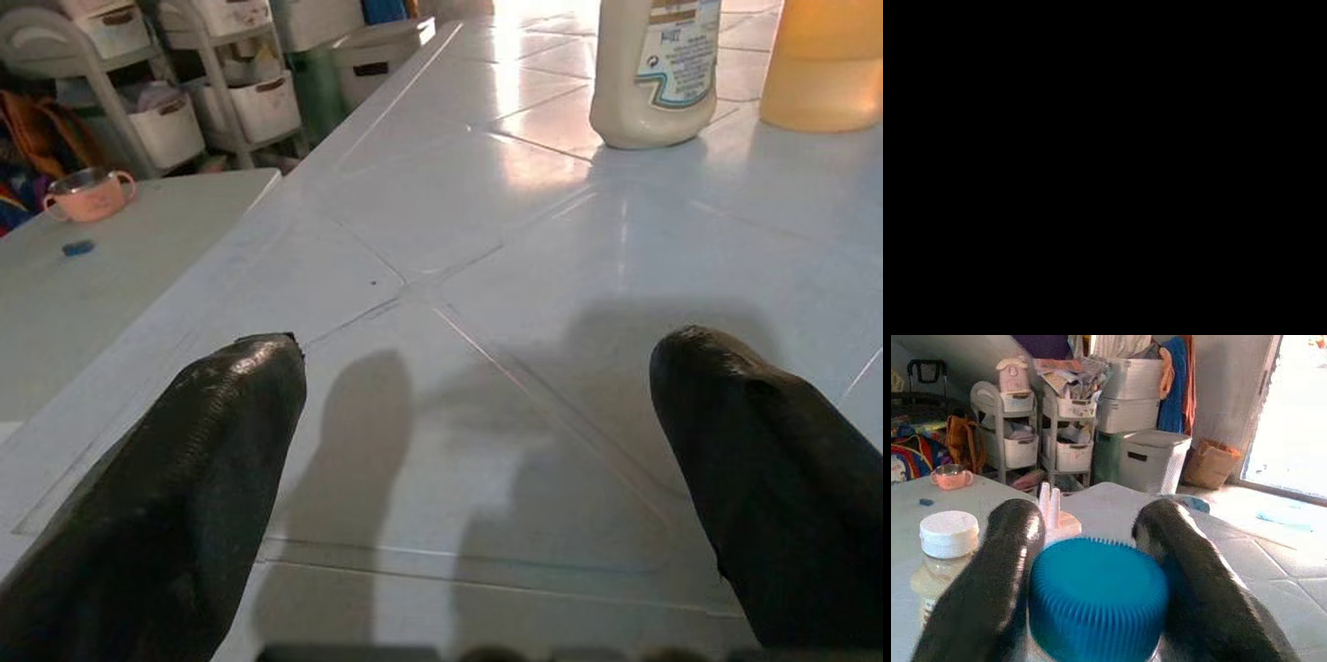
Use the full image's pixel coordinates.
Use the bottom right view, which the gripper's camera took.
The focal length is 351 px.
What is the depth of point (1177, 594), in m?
0.08
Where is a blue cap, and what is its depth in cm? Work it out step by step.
Position in the image: (1097, 602)
Edges: (1029, 596), (1164, 618)
Span in pixels = sqrt((1164 - 1029)**2 + (618 - 596)**2) = 137 px
Physical span ~ 2.8 cm
Depth = focal length * physical span / span in pixels = 351 * 2.8 / 137 = 7.2 cm
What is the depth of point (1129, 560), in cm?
7.8
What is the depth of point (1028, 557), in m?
0.08
